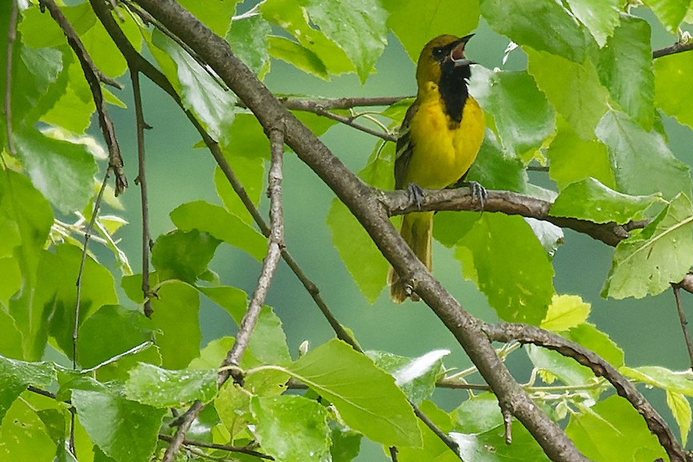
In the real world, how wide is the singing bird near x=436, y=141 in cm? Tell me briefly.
Probably around 4.5 cm.
